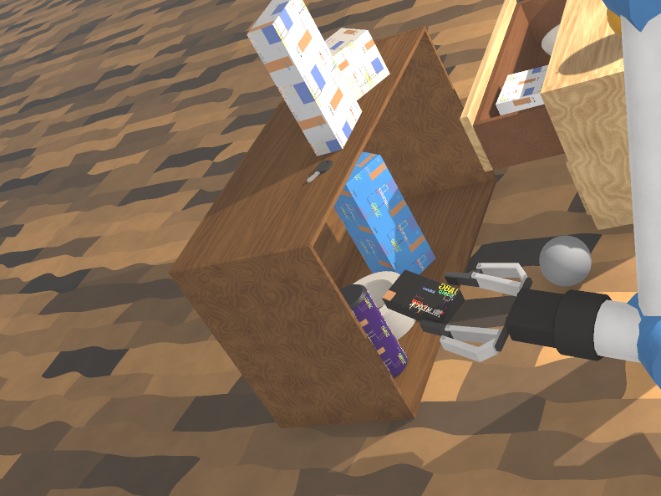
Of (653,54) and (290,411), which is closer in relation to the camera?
(653,54)

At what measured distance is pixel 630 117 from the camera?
3.249 feet

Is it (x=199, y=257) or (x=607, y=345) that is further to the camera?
(x=199, y=257)

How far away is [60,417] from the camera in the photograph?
165.0 cm

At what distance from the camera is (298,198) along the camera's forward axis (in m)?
1.202

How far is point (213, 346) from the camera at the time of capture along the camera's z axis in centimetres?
159.7

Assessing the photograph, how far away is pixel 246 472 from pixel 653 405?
535 mm

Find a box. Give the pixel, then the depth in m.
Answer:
[381,220], 1.410 m

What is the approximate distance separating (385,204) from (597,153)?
30.4 centimetres

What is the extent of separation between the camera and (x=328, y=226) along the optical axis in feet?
5.027

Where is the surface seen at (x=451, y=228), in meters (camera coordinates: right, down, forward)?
(0.188, -0.030, 1.526)

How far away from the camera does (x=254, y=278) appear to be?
1.164 meters

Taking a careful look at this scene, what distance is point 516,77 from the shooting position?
140.0cm

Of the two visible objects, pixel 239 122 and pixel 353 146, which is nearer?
pixel 353 146

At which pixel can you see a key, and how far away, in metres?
(321,169), 1.227 metres

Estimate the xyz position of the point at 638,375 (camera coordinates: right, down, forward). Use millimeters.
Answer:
(350, 144, 1119)

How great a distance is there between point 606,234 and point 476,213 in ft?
0.780

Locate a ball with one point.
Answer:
[565, 261]

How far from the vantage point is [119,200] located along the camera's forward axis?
229.6 cm

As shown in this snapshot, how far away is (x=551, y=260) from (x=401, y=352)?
22.9 cm
